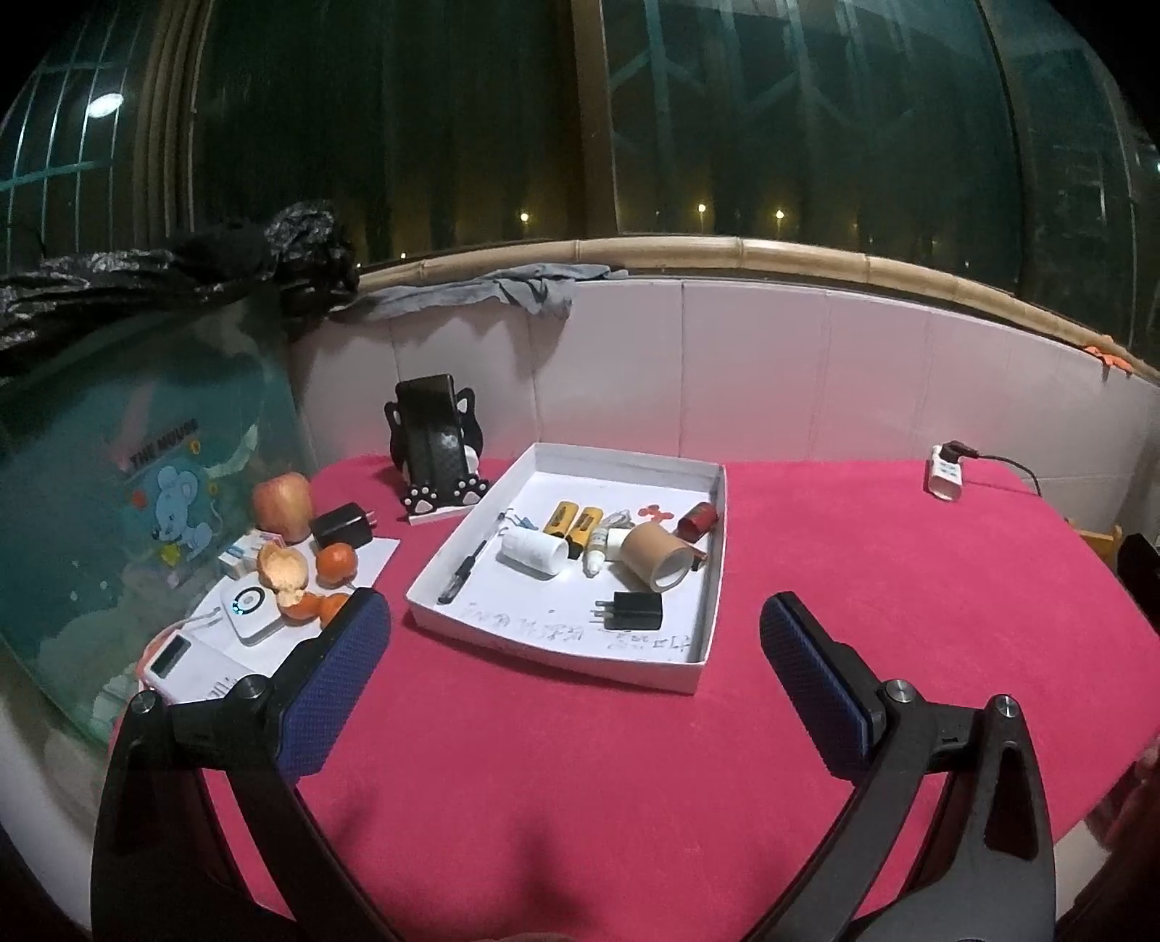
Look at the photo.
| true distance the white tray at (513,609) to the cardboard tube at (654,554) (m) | 0.13 |
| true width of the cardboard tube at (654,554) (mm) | 48 |
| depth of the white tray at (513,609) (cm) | 39 |
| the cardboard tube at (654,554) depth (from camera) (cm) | 38 |
